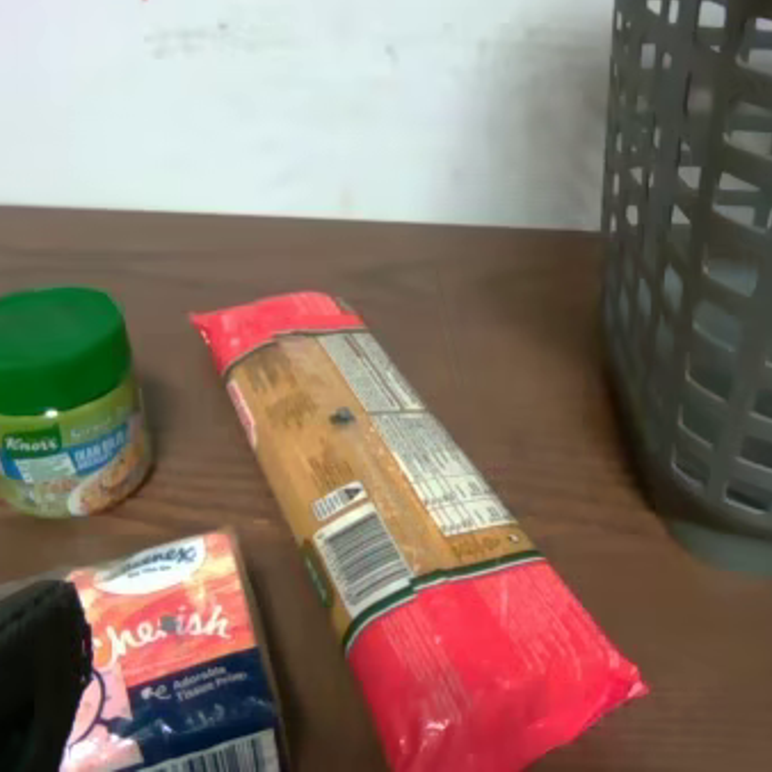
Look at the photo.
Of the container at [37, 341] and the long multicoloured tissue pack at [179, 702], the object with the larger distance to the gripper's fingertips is the container.
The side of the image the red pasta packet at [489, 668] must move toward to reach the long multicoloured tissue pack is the left.
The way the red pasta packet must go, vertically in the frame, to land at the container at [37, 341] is up.
